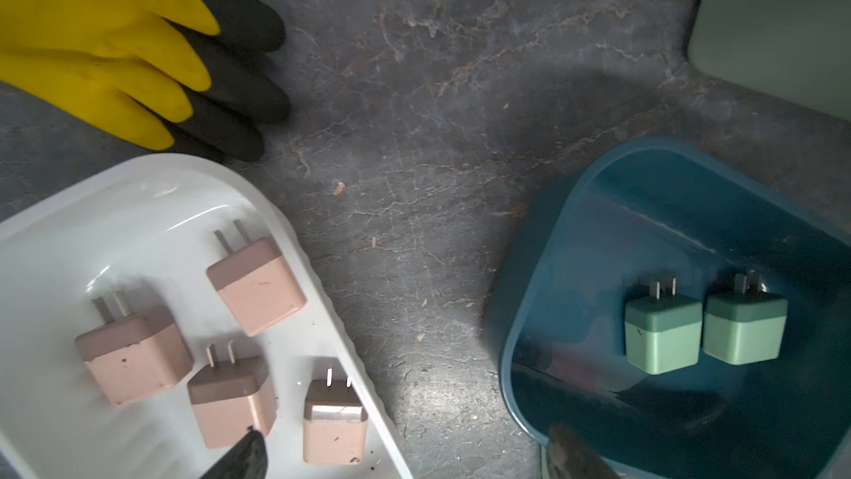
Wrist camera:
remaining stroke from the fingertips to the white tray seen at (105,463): 2.1 inches
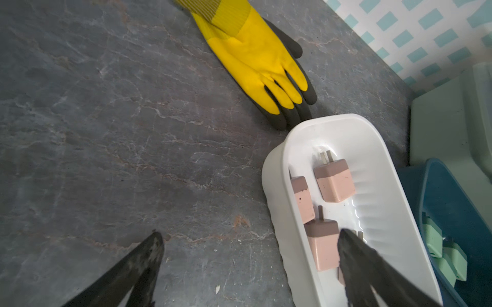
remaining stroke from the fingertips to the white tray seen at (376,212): 4.3 inches
